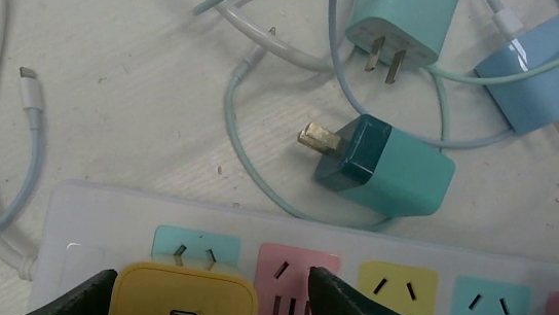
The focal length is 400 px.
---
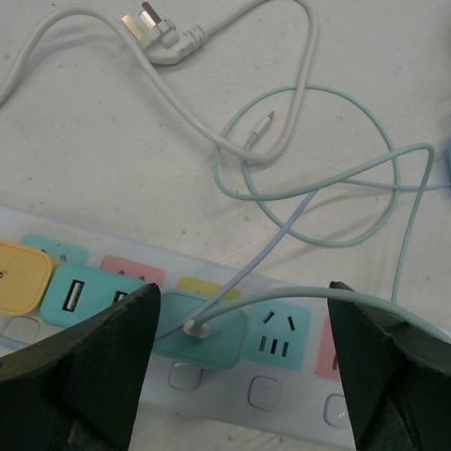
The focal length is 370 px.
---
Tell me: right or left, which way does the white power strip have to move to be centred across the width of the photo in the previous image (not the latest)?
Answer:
Right
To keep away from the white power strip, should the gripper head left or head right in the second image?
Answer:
Left
